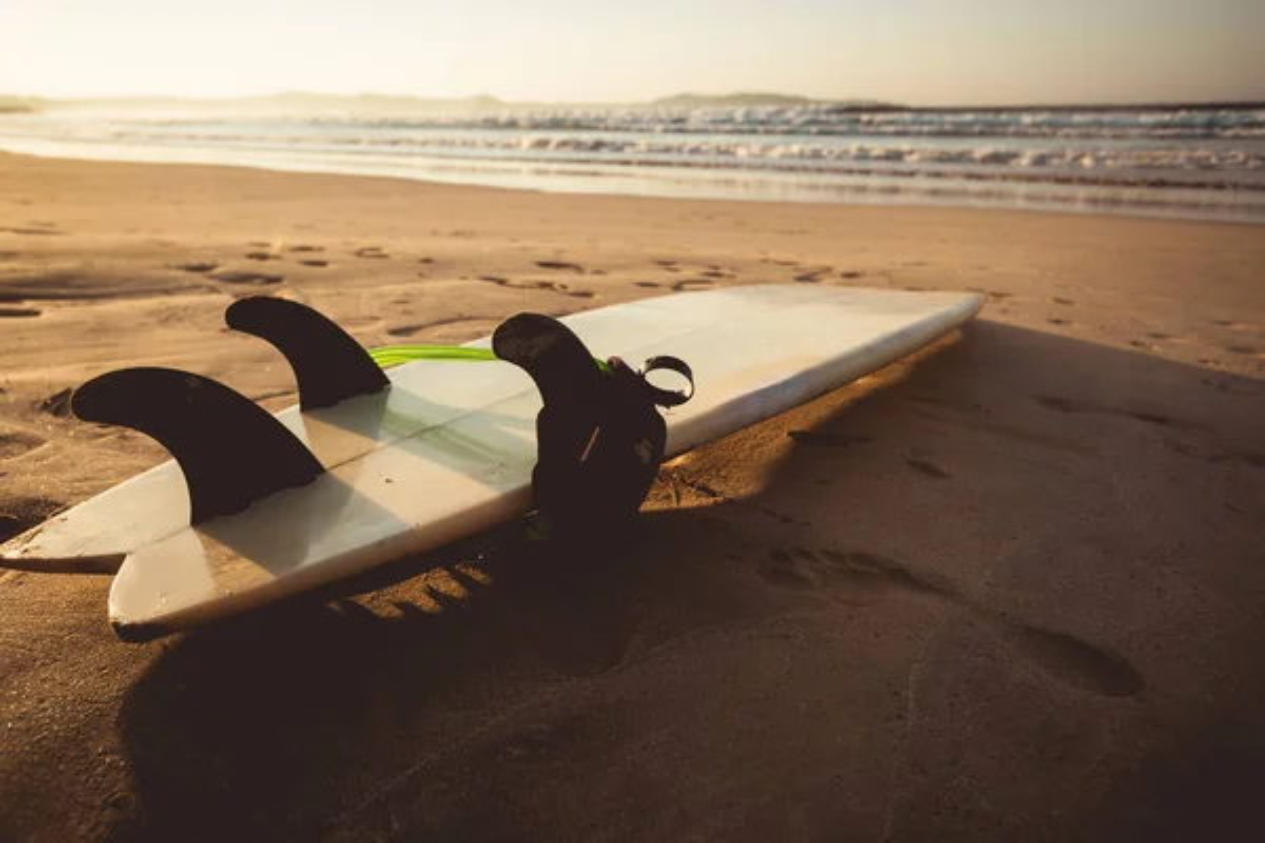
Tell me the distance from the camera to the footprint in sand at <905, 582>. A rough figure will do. About 0.55 m.
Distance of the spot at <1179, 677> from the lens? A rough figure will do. About 0.48 m.
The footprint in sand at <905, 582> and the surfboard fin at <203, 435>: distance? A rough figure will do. About 0.41 m.
